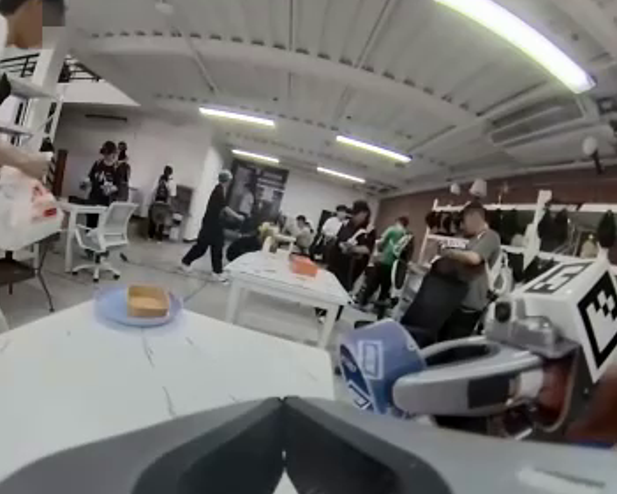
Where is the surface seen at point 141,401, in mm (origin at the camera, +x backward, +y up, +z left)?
(-348, -258, 274)

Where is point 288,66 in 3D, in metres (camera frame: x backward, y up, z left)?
(-2.595, 1.950, 0.171)

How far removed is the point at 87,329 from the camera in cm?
46.7

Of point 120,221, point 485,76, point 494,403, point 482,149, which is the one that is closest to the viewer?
point 494,403

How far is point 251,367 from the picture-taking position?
562mm

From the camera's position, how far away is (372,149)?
395.6cm

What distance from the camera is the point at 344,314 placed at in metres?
3.598

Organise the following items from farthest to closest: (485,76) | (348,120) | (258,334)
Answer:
(348,120), (485,76), (258,334)

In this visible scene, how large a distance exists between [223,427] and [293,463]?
4.0cm

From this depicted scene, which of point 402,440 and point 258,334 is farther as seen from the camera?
point 258,334

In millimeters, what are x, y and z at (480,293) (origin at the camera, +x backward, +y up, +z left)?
(-2017, -359, -1421)

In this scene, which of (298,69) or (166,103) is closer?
(298,69)

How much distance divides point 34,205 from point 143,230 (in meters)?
4.699

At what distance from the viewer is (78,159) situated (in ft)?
13.784

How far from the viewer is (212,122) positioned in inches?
179.23

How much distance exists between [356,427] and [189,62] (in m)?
4.176

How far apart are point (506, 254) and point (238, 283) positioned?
2512 millimetres

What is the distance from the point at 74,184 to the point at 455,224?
683.6 cm

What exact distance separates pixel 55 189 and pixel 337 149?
567.7cm

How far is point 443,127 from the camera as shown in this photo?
344.1cm

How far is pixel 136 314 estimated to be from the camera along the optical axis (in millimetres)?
566

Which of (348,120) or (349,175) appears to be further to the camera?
(349,175)

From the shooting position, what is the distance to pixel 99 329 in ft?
1.598
